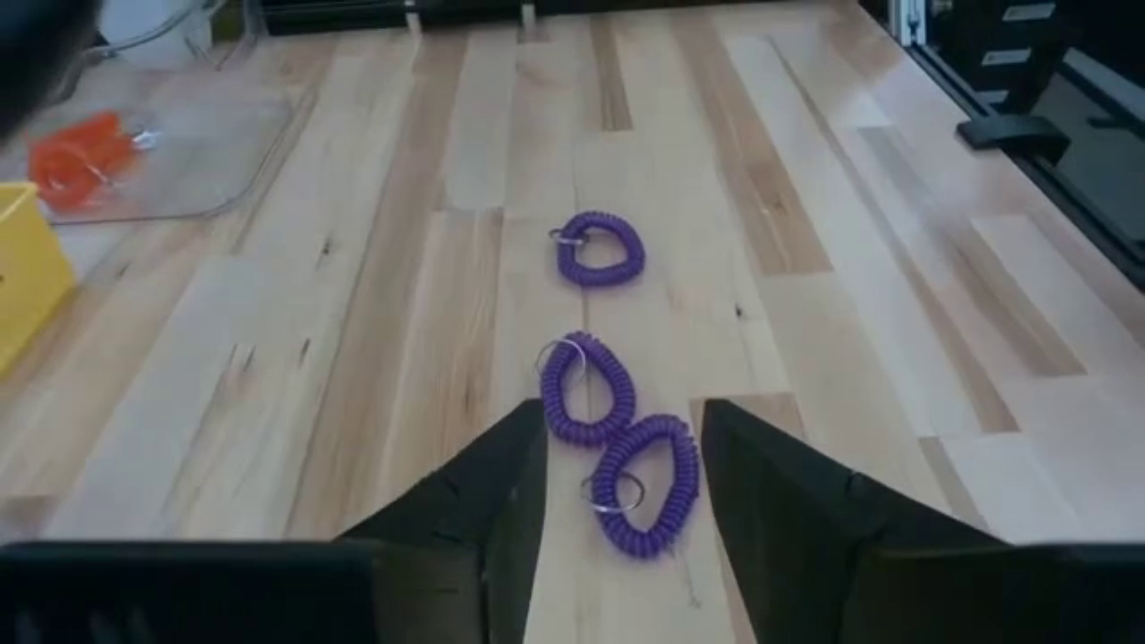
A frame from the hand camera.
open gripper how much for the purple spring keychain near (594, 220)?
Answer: Close to 4.6 cm.
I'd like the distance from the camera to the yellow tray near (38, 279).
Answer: The camera is 29.8 cm from the yellow tray near (38, 279).
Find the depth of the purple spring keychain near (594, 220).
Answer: About 32.6 cm.
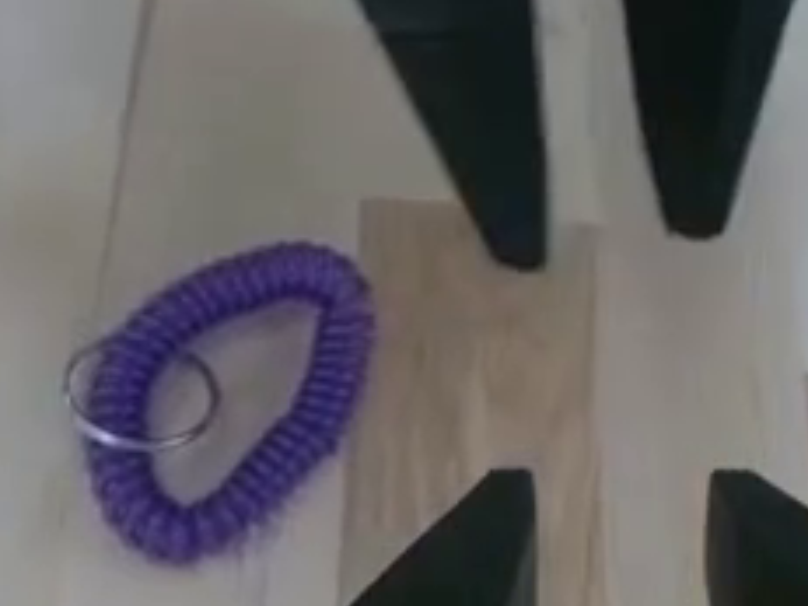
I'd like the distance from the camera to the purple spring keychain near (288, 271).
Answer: The camera is 19.6 cm from the purple spring keychain near (288, 271).
